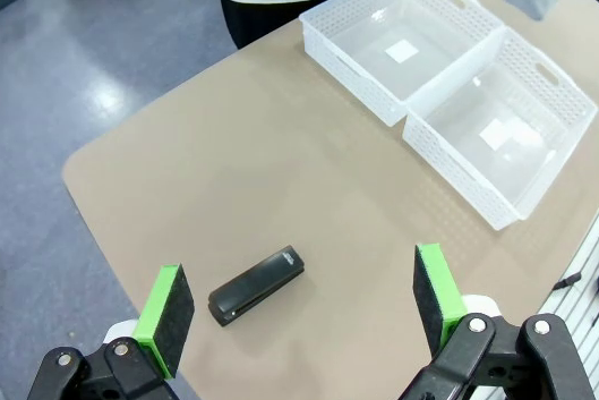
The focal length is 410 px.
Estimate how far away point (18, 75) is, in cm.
188.3
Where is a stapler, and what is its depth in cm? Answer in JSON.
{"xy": [258, 287], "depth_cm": 43.3}
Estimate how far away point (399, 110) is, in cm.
53.4
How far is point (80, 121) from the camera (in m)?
1.715
